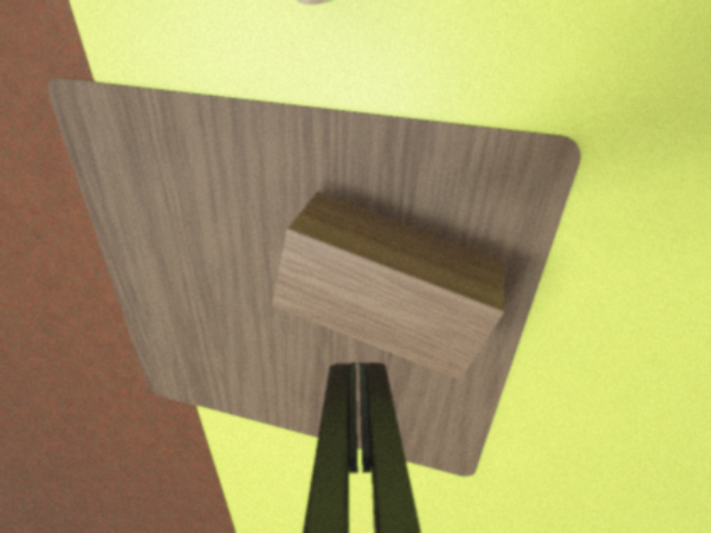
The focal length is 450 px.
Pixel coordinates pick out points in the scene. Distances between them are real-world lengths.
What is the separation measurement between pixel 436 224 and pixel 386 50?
0.281ft

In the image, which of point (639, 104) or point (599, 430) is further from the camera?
point (599, 430)

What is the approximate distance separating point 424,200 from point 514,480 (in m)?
0.234

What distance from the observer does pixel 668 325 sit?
231 mm

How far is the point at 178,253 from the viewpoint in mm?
293

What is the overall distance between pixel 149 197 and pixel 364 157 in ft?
0.460

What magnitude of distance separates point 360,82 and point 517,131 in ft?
0.241

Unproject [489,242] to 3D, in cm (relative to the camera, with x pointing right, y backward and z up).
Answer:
(6.8, -23.0, 1.2)

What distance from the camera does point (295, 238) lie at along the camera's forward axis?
209 mm

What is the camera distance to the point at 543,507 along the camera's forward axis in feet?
1.115

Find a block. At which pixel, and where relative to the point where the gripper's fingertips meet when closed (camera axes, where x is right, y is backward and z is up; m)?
(389, 285), offset (0.015, -0.062, 0.024)

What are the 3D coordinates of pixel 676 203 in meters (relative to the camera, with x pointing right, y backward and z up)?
(0.141, -0.198, 0.028)

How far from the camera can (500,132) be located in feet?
0.654

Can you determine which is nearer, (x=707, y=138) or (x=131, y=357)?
(x=707, y=138)

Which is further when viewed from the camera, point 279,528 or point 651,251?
point 279,528

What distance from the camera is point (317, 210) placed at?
0.226m

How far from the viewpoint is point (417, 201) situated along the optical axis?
22.8 centimetres

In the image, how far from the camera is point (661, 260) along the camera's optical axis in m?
0.213
